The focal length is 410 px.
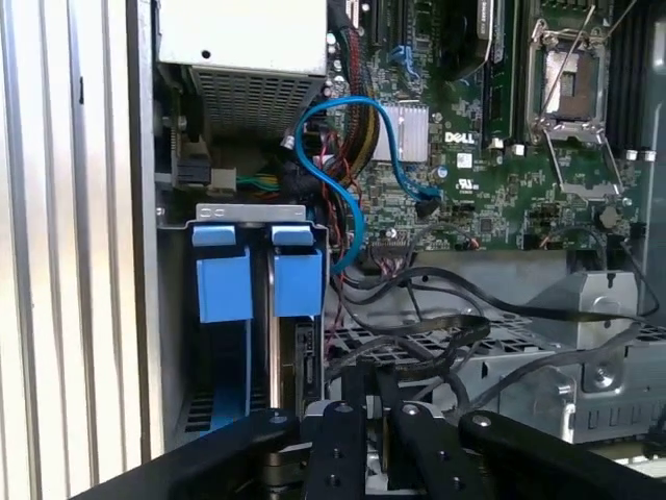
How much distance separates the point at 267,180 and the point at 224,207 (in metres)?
0.08

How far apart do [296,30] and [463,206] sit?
0.22 meters

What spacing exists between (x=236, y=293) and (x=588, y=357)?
0.681 feet

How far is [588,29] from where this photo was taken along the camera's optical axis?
349 millimetres

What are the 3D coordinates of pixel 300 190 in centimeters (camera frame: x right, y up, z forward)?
(-1.9, 3.9, 24.7)

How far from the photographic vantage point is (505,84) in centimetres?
31.3

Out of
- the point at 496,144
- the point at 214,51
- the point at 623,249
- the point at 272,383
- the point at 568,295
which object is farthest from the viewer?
the point at 623,249

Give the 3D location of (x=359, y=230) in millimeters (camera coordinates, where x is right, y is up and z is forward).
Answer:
(14, 13, 211)

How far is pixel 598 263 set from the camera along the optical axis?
37.9 centimetres

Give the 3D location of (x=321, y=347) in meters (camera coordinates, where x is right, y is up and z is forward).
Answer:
(-0.005, -0.041, 0.185)

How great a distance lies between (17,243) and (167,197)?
13.1 centimetres

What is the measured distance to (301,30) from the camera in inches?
6.19

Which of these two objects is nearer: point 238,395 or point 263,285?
point 263,285

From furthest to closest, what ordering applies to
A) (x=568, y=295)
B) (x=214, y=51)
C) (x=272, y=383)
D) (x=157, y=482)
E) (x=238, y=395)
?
(x=568, y=295)
(x=238, y=395)
(x=272, y=383)
(x=214, y=51)
(x=157, y=482)

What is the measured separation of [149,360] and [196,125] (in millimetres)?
105

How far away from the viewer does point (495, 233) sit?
350 mm

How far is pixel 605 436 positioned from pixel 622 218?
7.86 inches

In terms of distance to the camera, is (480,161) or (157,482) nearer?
(157,482)

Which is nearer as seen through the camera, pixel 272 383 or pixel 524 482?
pixel 524 482

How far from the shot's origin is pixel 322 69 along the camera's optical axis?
16.1cm

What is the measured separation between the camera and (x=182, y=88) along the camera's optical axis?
175mm

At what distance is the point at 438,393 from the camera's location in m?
0.26

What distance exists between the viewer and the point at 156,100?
0.503ft
